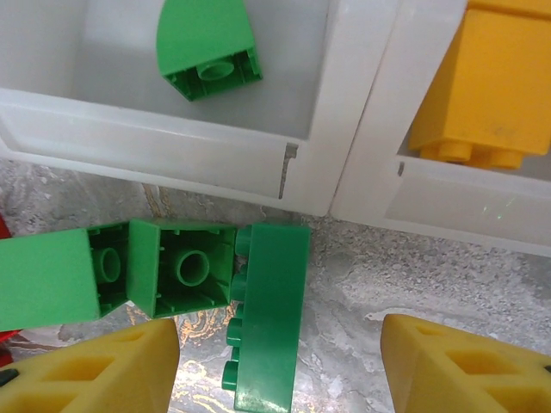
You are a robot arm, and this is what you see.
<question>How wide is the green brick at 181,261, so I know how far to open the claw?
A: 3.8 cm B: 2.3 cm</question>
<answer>A: 3.8 cm</answer>
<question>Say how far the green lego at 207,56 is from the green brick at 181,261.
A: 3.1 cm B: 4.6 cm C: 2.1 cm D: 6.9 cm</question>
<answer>D: 6.9 cm</answer>
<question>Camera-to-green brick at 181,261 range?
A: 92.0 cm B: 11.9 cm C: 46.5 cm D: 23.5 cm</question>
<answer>B: 11.9 cm</answer>
